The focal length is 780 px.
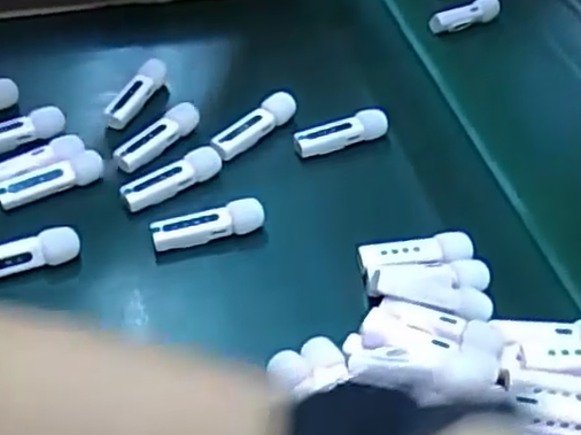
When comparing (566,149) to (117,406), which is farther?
(566,149)

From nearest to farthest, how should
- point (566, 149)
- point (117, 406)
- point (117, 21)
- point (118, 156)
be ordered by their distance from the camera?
point (117, 406), point (118, 156), point (117, 21), point (566, 149)

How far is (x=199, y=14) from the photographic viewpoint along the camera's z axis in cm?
63.1

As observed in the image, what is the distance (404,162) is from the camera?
0.522 metres

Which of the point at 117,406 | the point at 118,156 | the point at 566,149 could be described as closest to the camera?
the point at 117,406

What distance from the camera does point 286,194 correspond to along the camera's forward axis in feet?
1.662

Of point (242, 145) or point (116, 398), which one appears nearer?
point (116, 398)

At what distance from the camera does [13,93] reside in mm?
525

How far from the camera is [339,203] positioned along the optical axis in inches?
20.21

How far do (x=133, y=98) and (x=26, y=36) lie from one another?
0.130 meters

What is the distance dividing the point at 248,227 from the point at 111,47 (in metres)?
0.231

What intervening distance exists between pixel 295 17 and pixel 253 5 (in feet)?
0.123

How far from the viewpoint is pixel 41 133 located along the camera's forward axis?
496mm

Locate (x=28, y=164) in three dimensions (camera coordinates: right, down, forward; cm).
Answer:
(-15.9, -3.2, 46.5)

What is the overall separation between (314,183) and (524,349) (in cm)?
18.1

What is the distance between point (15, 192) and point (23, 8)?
21.4cm

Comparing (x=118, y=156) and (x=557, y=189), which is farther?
(x=557, y=189)

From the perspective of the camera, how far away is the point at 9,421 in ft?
0.739

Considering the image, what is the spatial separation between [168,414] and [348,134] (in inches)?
12.62

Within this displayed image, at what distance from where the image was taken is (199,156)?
0.479m

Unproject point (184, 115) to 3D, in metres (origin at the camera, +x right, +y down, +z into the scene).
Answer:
(-0.070, -0.067, 0.504)

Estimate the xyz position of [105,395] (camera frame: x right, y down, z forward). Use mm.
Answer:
(-53, 50, 221)

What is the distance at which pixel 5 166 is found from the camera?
0.461 metres
